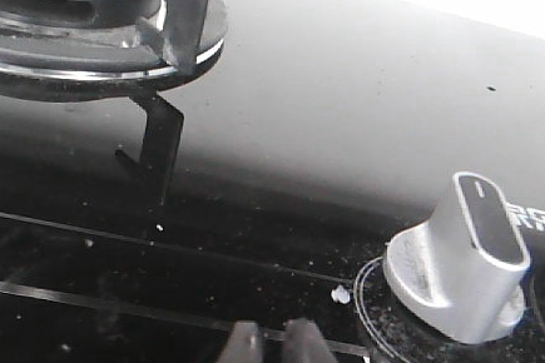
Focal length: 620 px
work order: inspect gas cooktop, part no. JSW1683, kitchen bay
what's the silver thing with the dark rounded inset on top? it's a control knob on the stove.
Quick check: width of the silver knob seen at x=464, y=254? Answer in a sentence. The silver knob seen at x=464, y=254 is roughly 3.8 cm across.
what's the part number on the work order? the part number is JSW1683.
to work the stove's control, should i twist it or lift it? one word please twist
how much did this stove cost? can't tell from the photo
